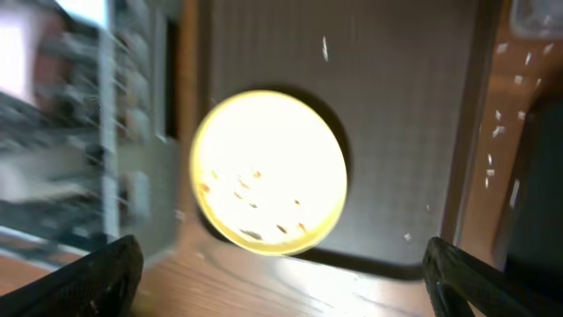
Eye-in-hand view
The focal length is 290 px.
Q1. Please say which way the black tray @ (393, 86) must be moved horizontally for it to be centred in this photo.
A1. left

Q2. So in this frame, is the yellow plate @ (262, 127) off to the right or the left of the gripper?
A2. left

